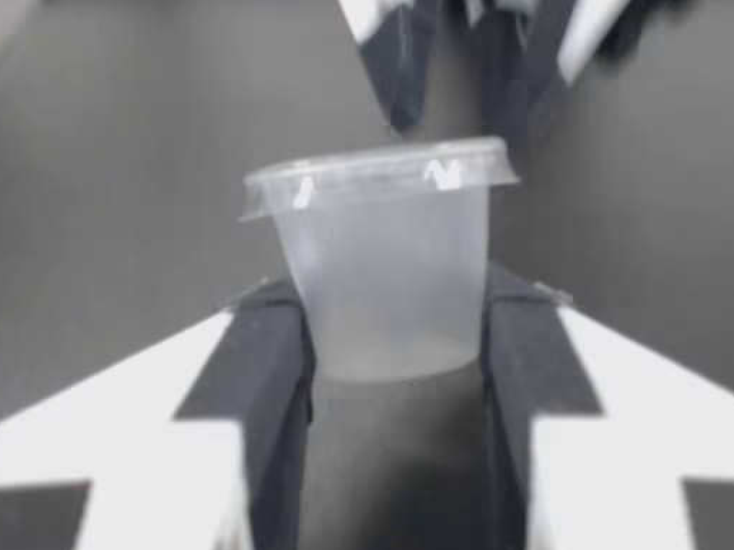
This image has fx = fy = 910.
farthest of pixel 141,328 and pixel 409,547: Pixel 141,328.
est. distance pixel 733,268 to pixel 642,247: 4.0 cm.
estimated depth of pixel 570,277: 39.7 cm.
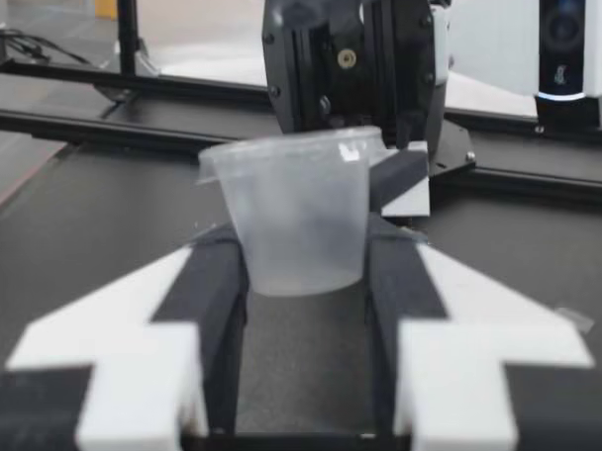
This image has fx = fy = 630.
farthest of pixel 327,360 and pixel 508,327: Pixel 327,360.
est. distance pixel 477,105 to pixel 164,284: 85.0 cm.
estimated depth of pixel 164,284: 8.4 cm.
